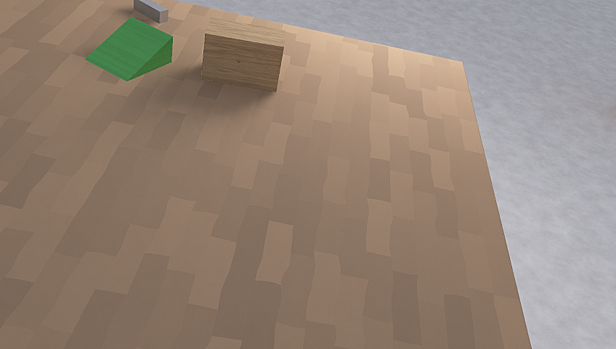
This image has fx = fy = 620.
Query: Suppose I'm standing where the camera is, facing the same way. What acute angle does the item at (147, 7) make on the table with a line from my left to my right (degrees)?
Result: 39°
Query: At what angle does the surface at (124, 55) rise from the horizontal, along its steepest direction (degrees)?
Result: 25°
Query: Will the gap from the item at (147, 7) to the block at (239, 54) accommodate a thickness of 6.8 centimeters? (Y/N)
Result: Y
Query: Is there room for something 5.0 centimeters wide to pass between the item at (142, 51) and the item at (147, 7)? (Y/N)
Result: Y
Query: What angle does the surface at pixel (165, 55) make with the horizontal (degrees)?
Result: 90°
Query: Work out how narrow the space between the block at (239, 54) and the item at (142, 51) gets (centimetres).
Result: 4.9 centimeters
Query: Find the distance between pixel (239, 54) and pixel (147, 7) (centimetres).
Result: 24.7 centimeters
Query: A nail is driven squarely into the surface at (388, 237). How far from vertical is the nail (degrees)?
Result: 0°
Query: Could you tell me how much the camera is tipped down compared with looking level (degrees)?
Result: 36°
